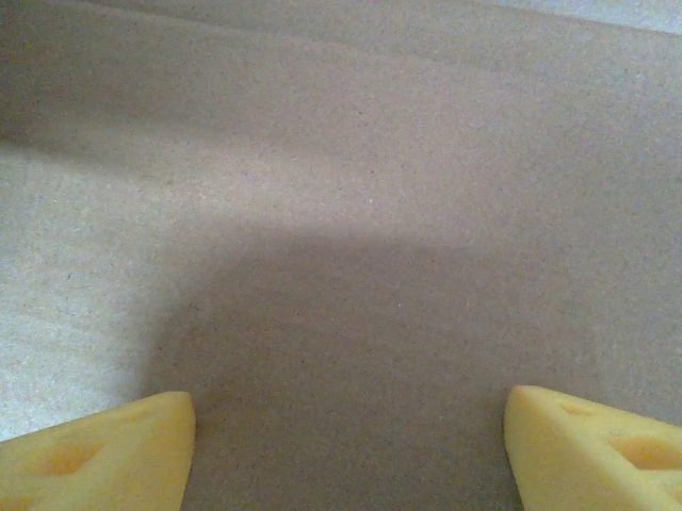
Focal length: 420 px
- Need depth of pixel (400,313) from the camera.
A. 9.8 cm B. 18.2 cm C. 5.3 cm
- A.
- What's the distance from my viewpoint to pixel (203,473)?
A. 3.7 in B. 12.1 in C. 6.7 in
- A.
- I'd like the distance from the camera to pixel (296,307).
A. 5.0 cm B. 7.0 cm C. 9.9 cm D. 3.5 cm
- C.
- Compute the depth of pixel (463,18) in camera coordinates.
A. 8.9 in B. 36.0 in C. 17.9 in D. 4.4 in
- D.
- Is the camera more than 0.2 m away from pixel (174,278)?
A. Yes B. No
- B.
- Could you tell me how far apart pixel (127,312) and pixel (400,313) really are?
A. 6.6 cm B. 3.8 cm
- A.
